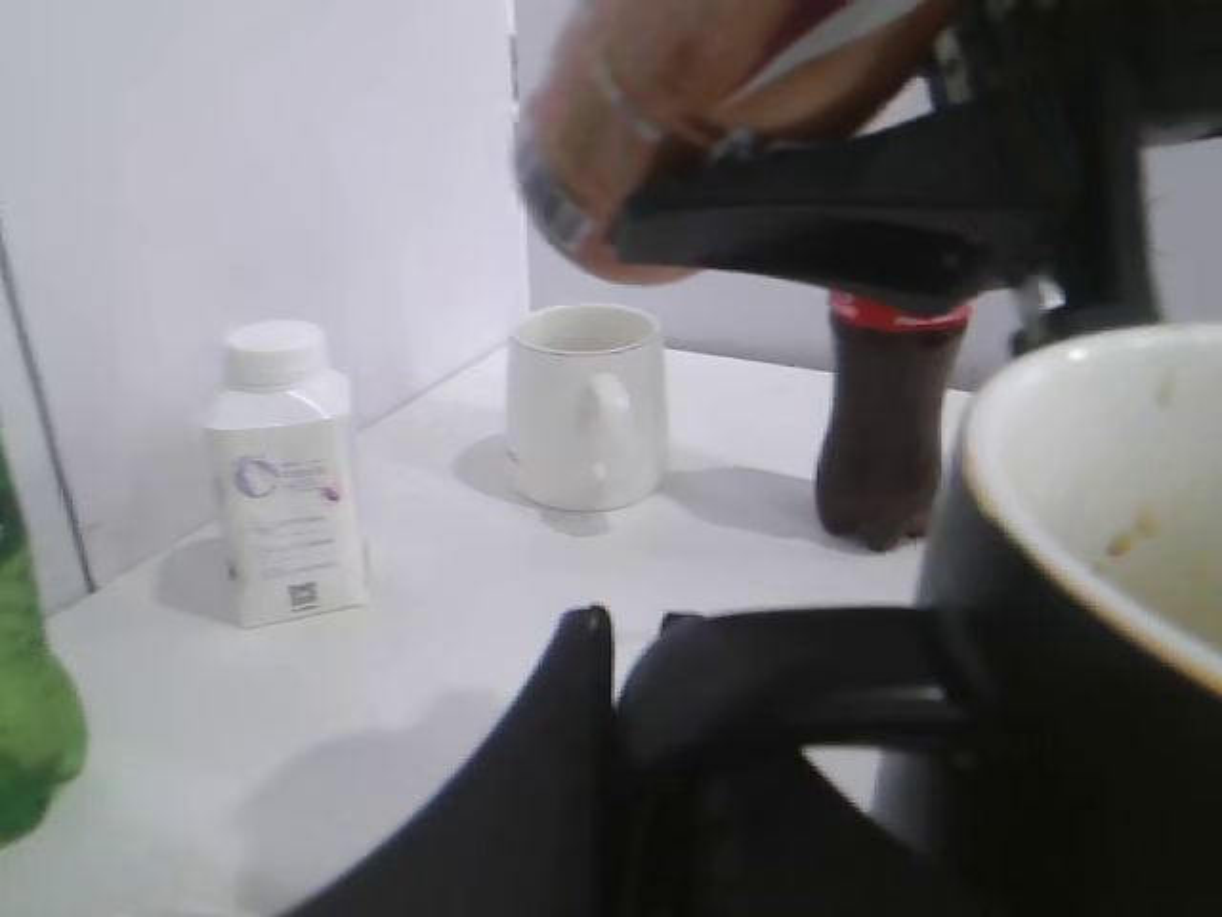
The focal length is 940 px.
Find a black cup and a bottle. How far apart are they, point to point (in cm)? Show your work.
Black cup: at (1041, 702), depth ≈ 7.4 cm
Bottle: at (281, 411), depth ≈ 38.9 cm
Difference in the image plane ≈ 17.2 cm
Depth difference = 38.9 - 7.4 = 31.5 cm
Distance = sqrt(difference in the image plane^2 + depth difference^2) = sqrt(17.2^2 + 31.5^2) = 35.9 cm
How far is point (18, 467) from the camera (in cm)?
40.6
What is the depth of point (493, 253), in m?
0.736
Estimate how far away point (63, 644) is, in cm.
40.8
